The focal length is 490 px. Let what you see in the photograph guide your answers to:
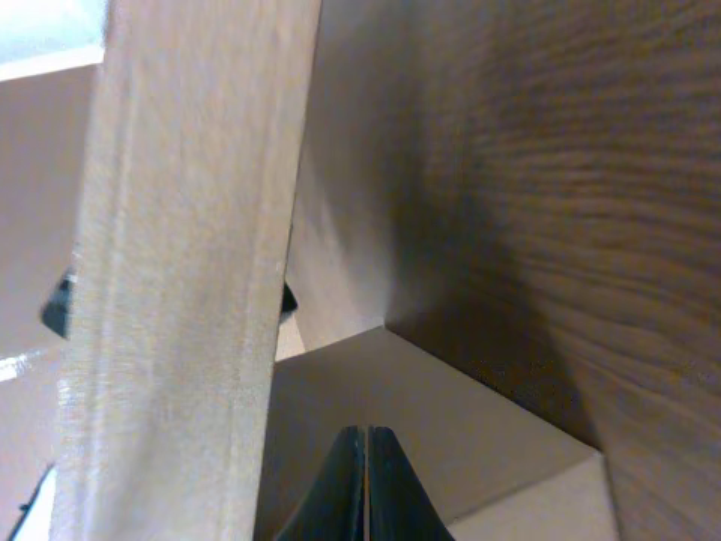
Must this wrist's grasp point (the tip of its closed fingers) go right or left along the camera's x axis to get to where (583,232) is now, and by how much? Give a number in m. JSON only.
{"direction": "right", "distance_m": 0.050}

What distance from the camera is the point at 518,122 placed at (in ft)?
0.40

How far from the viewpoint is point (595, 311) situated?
0.12 metres

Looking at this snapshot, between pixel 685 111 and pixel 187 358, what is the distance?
0.10 meters

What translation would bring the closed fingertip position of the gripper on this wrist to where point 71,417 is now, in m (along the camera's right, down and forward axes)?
(-0.051, -0.010, -0.012)

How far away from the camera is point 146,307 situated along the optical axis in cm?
8.6

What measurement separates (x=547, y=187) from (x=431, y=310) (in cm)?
10.8

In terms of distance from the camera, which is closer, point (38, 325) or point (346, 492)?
point (346, 492)

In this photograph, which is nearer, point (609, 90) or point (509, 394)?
point (609, 90)

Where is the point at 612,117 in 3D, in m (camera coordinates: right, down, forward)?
(0.049, -0.030, 0.094)

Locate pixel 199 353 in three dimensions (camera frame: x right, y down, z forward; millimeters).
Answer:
(-30, 16, 92)

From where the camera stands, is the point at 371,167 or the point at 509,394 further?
the point at 371,167

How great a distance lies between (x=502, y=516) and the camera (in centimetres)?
12.1

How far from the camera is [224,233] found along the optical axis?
9.0cm

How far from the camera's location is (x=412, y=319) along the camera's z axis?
24.7 centimetres

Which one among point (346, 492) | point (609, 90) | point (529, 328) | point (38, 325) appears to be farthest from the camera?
point (38, 325)

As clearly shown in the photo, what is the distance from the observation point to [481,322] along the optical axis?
17.6cm

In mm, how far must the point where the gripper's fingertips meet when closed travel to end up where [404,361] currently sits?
129

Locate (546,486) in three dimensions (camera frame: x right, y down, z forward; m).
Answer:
(0.049, 0.057, 0.127)

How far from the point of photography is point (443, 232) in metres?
0.18

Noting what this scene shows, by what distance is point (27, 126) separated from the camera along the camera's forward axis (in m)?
0.67

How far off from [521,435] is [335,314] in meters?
0.32

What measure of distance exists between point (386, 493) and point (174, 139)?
0.06 meters

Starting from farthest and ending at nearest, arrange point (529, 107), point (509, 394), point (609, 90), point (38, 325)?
point (38, 325) → point (509, 394) → point (529, 107) → point (609, 90)

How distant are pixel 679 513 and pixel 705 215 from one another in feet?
0.24

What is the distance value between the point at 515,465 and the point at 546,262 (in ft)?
0.19

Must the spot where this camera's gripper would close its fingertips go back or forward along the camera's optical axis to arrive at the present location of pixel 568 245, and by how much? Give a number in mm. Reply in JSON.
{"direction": "forward", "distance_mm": 23}
